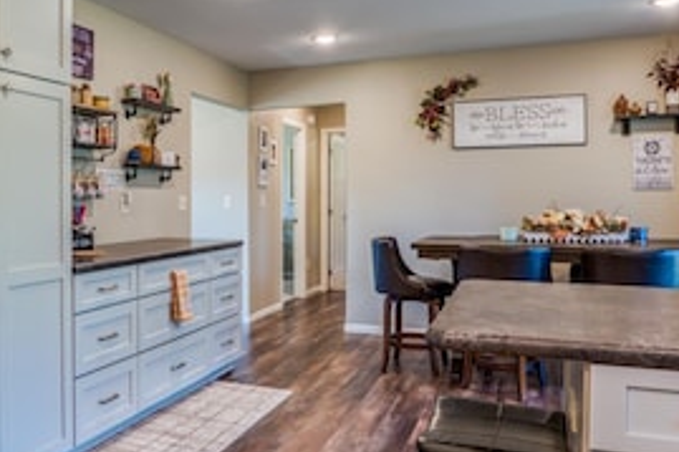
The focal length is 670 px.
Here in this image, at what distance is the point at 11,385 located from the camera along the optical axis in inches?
92.4

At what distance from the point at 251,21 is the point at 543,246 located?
2390mm

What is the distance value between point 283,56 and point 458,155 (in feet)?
5.50

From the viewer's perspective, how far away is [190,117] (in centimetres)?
523

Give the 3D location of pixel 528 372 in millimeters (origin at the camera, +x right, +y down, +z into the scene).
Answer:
(1245, 1015, 5096)

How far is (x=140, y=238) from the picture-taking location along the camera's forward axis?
14.7ft

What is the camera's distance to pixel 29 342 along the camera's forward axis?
2.44 metres

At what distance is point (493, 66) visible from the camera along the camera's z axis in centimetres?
575

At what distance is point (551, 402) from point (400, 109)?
2.67 metres

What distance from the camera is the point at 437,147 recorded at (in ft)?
19.3

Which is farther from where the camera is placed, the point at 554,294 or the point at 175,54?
the point at 175,54

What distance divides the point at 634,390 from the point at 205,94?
180 inches

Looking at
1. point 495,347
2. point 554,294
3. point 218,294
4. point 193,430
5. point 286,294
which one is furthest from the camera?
point 286,294

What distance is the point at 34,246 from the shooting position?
96.7 inches

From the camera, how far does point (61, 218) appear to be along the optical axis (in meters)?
2.62

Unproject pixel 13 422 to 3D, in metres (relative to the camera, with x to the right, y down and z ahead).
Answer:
(-1.25, 0.76, 2.37)

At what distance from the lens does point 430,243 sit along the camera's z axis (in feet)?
15.5

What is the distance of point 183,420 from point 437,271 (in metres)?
2.94

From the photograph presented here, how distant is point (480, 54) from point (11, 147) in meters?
4.31

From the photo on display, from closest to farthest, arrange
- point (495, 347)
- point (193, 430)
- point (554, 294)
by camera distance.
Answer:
point (495, 347)
point (554, 294)
point (193, 430)

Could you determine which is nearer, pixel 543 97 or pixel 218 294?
pixel 218 294

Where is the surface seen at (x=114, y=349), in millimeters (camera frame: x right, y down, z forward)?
(-1099, 601, 3091)

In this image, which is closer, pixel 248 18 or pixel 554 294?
pixel 554 294
